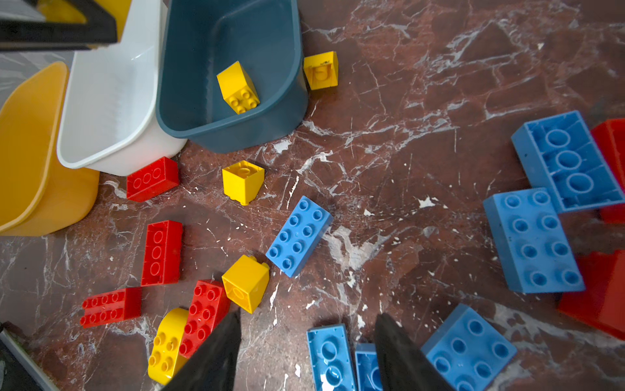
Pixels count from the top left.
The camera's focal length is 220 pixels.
Would it be wrong to say the gripper is to the right of the red lego at (x=148, y=182) in the wrist camera image?

No.

Looking from the camera, where would a wedge on the yellow lego at (x=246, y=277) stop it from drifting sideways into the red lego at (x=148, y=182), right or left?

Left.

If the photo were a map with north at the top, would the yellow lego at (x=246, y=277) be north of the red lego at (x=148, y=182)?

No.

